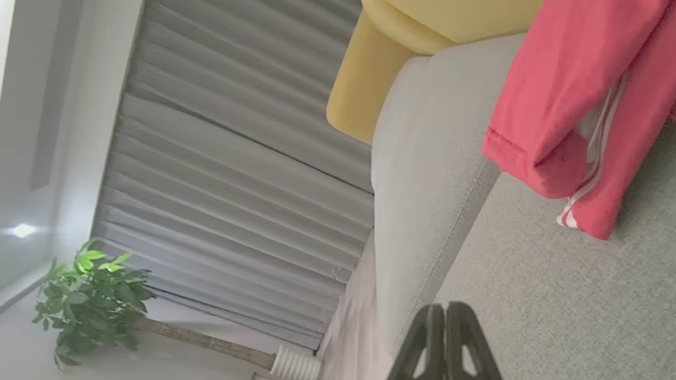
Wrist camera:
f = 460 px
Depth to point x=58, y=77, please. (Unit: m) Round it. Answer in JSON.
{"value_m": 3.65}
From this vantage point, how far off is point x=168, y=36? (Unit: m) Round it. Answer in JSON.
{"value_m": 3.90}
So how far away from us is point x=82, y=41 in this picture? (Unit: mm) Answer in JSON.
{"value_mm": 3753}
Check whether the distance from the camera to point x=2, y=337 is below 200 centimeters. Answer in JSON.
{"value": false}
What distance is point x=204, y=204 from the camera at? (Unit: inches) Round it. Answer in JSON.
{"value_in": 164}
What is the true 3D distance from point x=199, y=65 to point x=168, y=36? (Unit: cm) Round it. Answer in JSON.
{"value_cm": 27}
